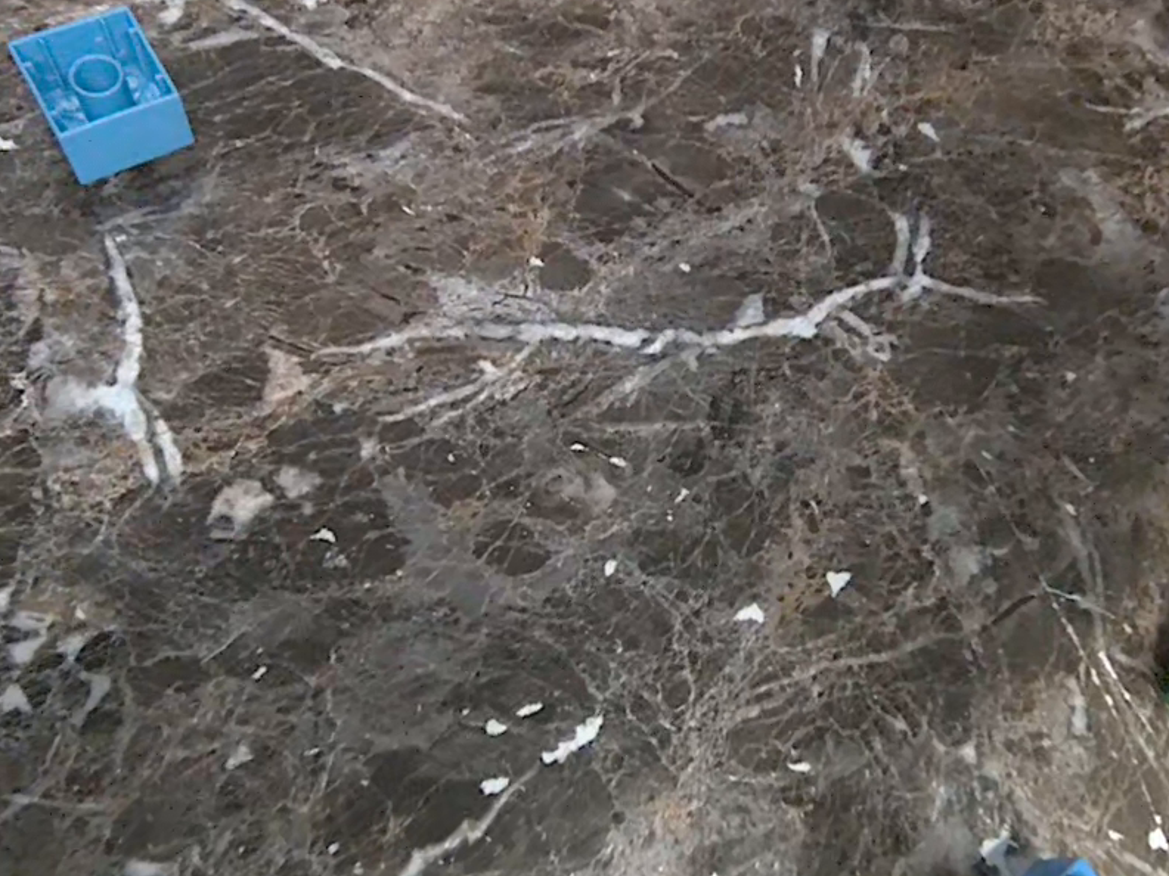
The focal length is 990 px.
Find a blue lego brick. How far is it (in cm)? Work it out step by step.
Location: (96, 78)
Endpoints: (49, 120), (159, 62)
Apparent size = sqrt((159 - 49)**2 + (120 - 62)**2) = 124 px
True size ~ 3.2 cm
Depth = focal length * true size / apparent size = 990 * 3.2 / 124 = 25.5 cm
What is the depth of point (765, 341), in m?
0.31
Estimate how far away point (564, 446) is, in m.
0.28
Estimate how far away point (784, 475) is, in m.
0.29
